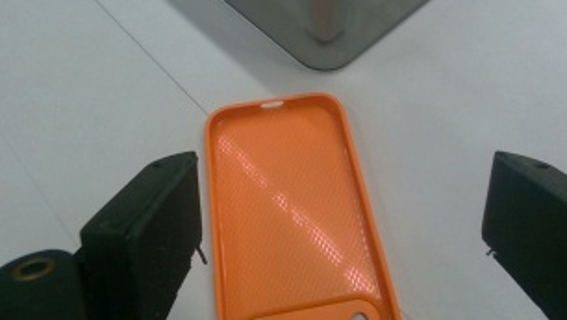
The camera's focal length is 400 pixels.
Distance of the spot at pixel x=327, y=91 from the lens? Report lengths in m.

about 0.235 m

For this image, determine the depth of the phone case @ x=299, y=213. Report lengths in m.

about 0.201 m

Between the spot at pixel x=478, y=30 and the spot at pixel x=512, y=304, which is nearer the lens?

the spot at pixel x=512, y=304

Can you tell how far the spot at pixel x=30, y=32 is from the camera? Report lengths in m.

about 0.268 m

